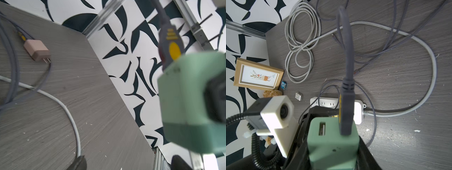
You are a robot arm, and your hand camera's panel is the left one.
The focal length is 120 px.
wrist-cam TCP alignment to the pink charger cube near (37, 50) ... left: 22.7 cm, up: 5.2 cm
forward gap from the fingertips along the gripper's pointing direction to the pink charger cube near (37, 50) ... 25.1 cm
